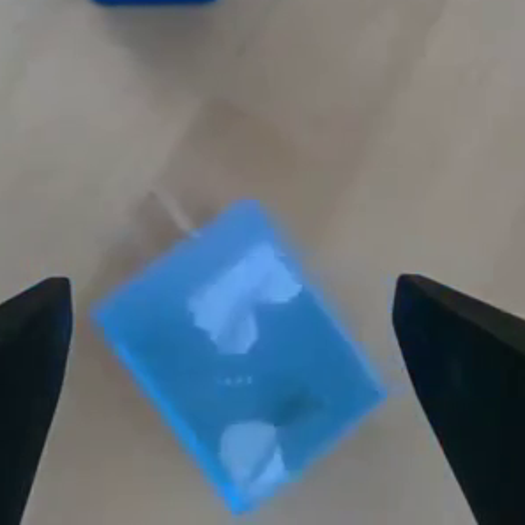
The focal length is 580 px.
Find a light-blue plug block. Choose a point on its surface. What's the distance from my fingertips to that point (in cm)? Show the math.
Where the fingertips would meet: pixel (244, 306), depth ≈ 10.9 cm
Light-blue plug block: pixel (234, 347), depth ≈ 12.4 cm
Forward = object depth − fingertip depth = 12.4 − 10.9 = 1.5 cm
Right of the fingertips ≈ -0.1 cm
Down from the fingertips ≈ 1.1 cm
Distance = √(forward² + right² + down²) = √(1.5² + (-0.1)² + 1.1²) = 1.9 cm
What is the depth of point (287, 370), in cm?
12.5
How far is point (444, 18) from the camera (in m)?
0.171
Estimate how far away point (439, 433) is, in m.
0.092
